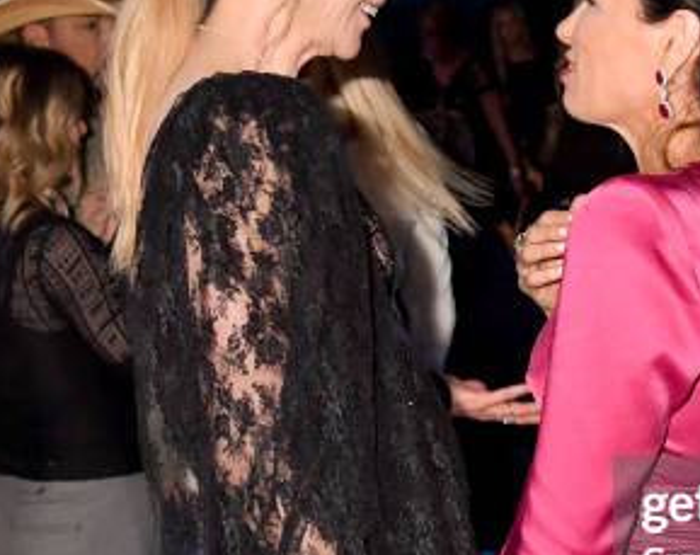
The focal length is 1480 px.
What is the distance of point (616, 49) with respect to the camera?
1.68 meters

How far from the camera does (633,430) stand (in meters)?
1.48

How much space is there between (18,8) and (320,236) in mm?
2518

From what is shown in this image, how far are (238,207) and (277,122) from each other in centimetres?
10

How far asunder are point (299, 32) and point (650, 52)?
398mm

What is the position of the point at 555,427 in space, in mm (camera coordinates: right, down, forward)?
(209, 153, 1492)

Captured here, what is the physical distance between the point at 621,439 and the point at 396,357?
0.25 m

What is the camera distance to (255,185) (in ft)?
4.79

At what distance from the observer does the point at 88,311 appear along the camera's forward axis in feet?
8.89

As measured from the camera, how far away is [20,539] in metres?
2.82

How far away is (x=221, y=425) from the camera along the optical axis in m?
1.47

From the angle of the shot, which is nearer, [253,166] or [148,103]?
[253,166]

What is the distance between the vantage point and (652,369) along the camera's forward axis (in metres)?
1.47

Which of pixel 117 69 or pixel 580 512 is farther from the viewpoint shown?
pixel 117 69

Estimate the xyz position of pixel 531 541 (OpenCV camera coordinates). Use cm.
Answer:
(19, 27, 152)

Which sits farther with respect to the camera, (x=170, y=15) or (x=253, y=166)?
(x=170, y=15)

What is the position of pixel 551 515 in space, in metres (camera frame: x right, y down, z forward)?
(0.21, 0.24, 1.50)

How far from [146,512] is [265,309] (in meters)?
1.49

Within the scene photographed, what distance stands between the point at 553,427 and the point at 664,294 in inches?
6.9

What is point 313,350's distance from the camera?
1447 millimetres

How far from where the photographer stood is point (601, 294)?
1474 millimetres
